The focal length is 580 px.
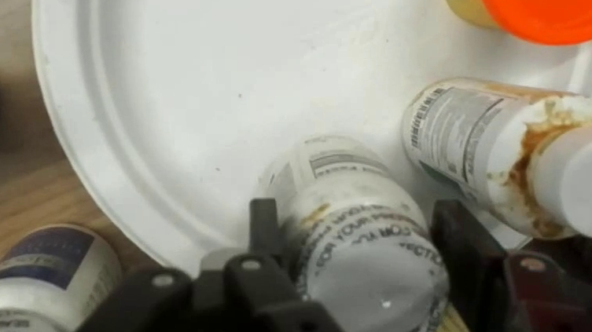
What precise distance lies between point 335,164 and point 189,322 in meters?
0.079

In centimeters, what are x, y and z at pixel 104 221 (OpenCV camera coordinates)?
(-7.6, 2.2, 22.4)

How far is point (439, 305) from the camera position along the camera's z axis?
0.493 feet

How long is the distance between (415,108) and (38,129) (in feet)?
0.470

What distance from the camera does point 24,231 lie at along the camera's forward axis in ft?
0.722

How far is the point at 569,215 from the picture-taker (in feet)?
0.462

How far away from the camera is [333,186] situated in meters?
0.162

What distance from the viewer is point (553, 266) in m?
0.132

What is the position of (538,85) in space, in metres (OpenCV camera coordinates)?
(0.095, -0.032, 0.234)

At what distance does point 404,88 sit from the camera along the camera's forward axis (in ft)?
0.751

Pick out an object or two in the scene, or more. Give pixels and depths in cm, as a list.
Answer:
- stained bottle (521, 157): 15.6 cm

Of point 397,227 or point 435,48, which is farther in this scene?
point 435,48

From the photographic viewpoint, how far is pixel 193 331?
0.114 m

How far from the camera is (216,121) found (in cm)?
22.0

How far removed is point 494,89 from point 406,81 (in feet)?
0.156

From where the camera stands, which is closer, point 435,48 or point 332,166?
point 332,166

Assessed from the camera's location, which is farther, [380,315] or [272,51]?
[272,51]

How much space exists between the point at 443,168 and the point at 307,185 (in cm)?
5.1
